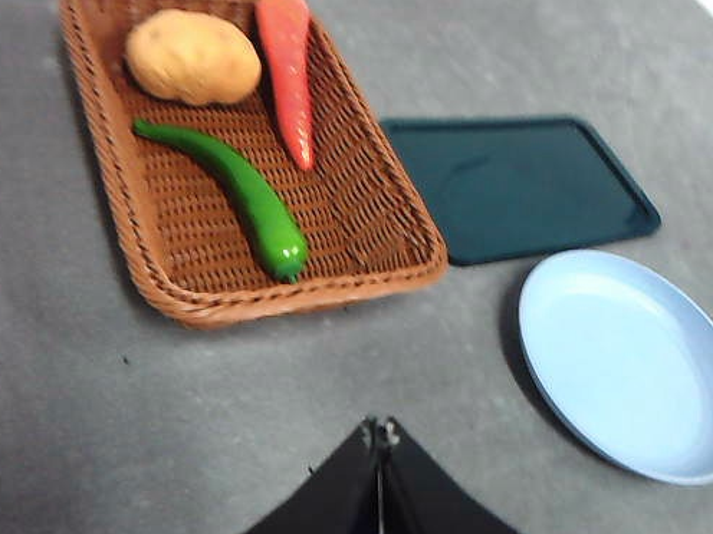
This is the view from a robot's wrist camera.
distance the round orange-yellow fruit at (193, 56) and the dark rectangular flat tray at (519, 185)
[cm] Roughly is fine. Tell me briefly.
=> Somewhere around 30 cm.
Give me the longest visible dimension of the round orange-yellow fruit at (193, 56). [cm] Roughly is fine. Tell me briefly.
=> That's around 9 cm.
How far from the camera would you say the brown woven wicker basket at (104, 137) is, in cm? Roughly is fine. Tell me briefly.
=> Estimated at 38 cm.
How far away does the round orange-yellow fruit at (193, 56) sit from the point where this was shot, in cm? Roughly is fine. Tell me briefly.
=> Approximately 45 cm.
